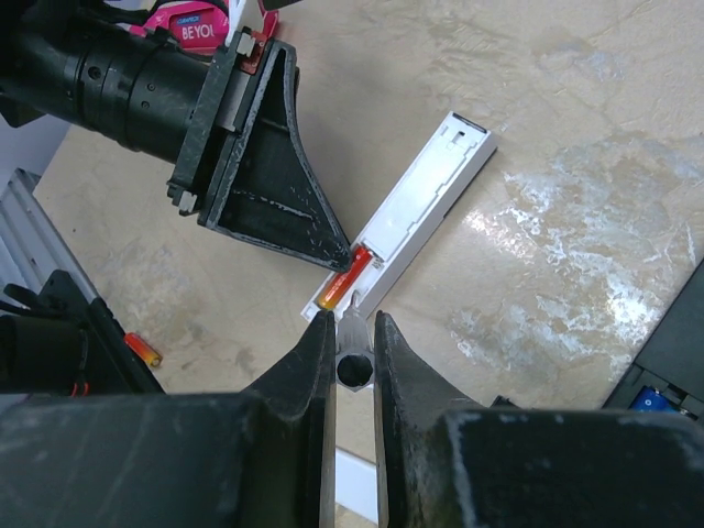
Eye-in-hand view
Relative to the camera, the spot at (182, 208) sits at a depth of 207 mm.
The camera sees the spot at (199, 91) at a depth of 209 mm.
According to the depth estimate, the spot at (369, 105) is 302 mm from the camera.
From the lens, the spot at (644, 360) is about 188 mm away.
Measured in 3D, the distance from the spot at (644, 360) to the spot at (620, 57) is 160 mm.
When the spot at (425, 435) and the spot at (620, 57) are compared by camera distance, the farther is the spot at (620, 57).
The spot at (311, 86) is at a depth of 332 mm.
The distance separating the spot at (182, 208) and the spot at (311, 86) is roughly 174 mm.
